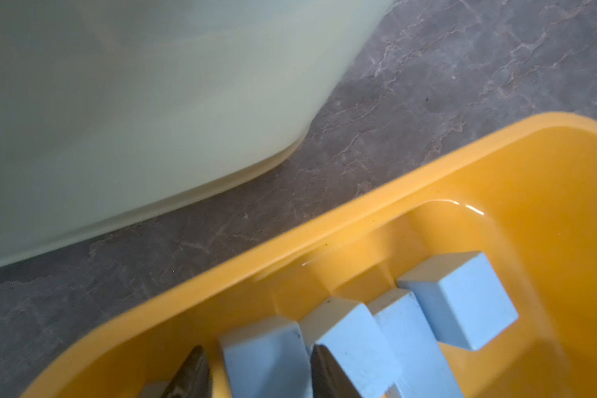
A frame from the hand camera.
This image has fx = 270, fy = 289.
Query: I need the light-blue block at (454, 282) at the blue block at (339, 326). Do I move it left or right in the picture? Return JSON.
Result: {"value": "left"}
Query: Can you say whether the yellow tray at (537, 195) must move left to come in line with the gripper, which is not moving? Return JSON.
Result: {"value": true}
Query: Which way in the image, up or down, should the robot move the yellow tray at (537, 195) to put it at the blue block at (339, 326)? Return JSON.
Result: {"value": "down"}
